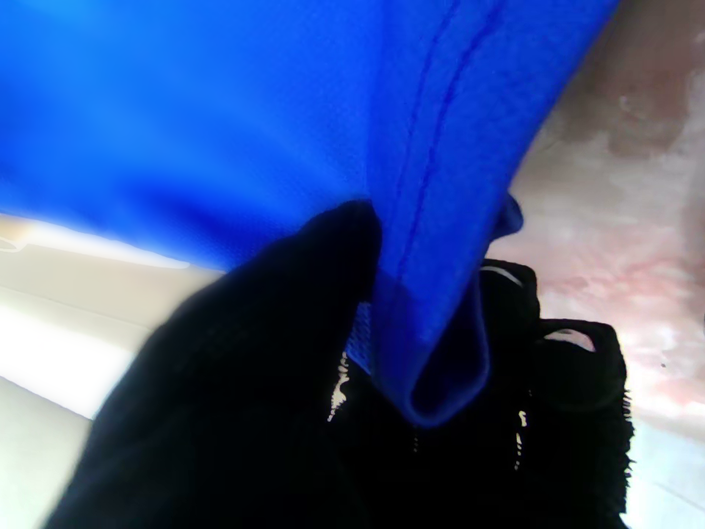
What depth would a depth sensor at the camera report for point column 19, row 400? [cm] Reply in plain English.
Approximately 32.7 cm.
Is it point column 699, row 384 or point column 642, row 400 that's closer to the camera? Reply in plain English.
Point column 699, row 384, it seems.
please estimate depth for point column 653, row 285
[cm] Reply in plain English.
Point column 653, row 285 sits about 13.2 cm away.
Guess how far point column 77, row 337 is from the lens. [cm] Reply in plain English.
32.3 cm from the camera.
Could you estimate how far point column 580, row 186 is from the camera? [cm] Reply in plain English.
11.4 cm or so.
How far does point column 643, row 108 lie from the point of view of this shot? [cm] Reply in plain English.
Close to 9.0 cm.
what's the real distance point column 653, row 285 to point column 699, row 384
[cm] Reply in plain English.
Estimated: 7.2 cm.
